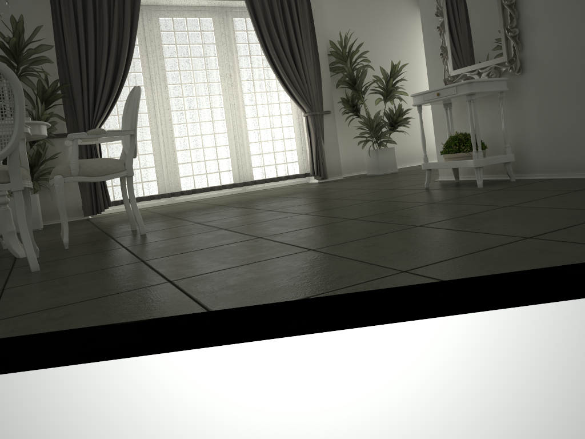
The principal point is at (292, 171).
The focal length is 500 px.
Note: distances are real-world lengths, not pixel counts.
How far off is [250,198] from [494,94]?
2.81 meters

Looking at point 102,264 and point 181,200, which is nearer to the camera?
point 102,264

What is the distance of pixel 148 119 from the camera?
5937 millimetres

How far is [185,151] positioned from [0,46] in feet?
7.27

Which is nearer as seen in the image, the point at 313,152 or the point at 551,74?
the point at 551,74

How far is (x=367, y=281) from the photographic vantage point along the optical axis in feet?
5.09

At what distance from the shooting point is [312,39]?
6.86m

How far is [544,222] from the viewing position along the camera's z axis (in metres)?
2.14

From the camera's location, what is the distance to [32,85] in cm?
468

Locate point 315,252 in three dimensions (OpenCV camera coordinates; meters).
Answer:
(0.09, 0.34, 2.11)

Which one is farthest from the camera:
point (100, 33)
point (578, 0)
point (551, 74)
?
point (100, 33)

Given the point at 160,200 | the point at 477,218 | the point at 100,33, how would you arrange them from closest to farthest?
the point at 477,218
the point at 100,33
the point at 160,200

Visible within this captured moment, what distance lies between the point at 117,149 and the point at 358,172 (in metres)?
3.56

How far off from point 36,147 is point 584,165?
16.5 ft

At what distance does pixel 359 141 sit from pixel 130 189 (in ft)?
13.5

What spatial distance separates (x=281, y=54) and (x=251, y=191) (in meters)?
1.86

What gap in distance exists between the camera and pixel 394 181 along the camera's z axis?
5428mm

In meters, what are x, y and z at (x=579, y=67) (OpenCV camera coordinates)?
(1.99, -0.73, 3.50)

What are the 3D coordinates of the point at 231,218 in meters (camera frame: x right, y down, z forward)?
(-0.46, 0.35, 3.84)

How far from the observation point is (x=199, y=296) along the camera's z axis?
5.32ft

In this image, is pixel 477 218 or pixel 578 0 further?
pixel 578 0

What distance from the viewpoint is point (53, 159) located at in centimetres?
556

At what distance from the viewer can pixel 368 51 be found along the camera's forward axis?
7107 millimetres
